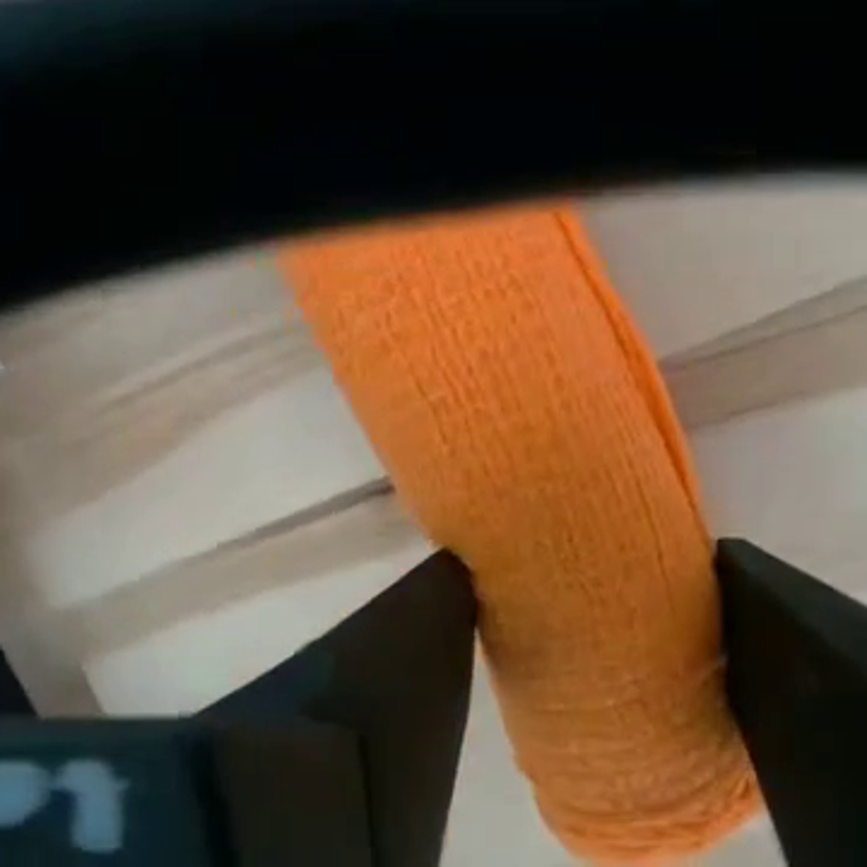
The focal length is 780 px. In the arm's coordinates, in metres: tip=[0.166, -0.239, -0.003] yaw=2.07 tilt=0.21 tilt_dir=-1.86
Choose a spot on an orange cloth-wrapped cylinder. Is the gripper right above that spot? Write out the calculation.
Orange cloth-wrapped cylinder: at (526, 482)
Where the gripper would land: (603, 576)
Error right in the picture ≈ -0.008 m
Error up in the picture ≈ 0.016 m
Picture right, in the arm's axes = (cos(yaw), sin(yaw)) = (cos(2.07), sin(2.07)) = (-0.479, 0.878)
Picture up, in the arm's axes = (-sin(yaw), cos(yaw)) = (-0.878, -0.479)
Move = error right * picture right + error up * picture up = -0.008 * (-0.479, 0.878) + 0.016 * (-0.878, -0.479) = (-0.010, -0.015) m
Target = tip + move = (0.166, -0.239) + (-0.010, -0.015) = (0.156, -0.254) m
Length of the move = sqrt((-0.010)^2 + (-0.015)^2) = 0.018 m
Lined up (within 0.02 m)? 0.018 < 0.02, so yes
